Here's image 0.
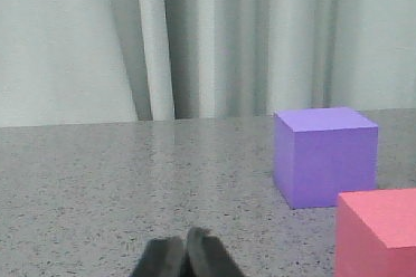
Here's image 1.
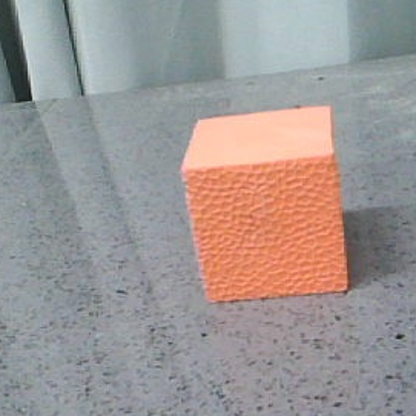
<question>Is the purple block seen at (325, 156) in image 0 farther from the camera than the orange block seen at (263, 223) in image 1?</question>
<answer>Yes.</answer>
